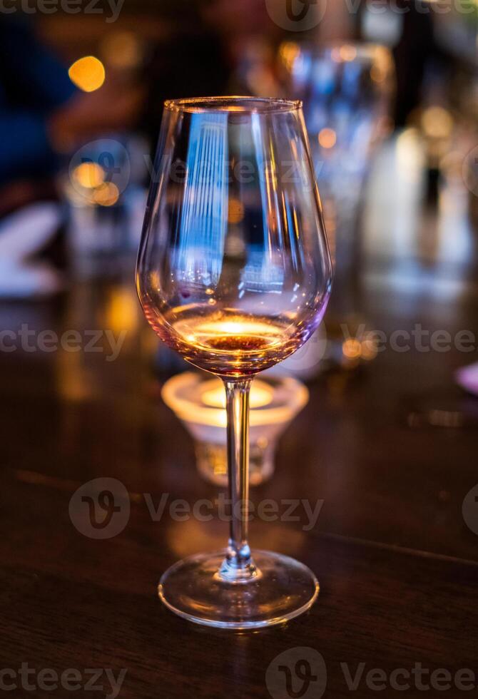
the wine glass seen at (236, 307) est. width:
6.9 cm
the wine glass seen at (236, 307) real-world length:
20.2 cm
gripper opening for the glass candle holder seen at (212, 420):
5.8 cm
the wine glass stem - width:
0.7 cm
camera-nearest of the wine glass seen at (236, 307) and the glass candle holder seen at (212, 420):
The wine glass
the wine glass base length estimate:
6.2 cm
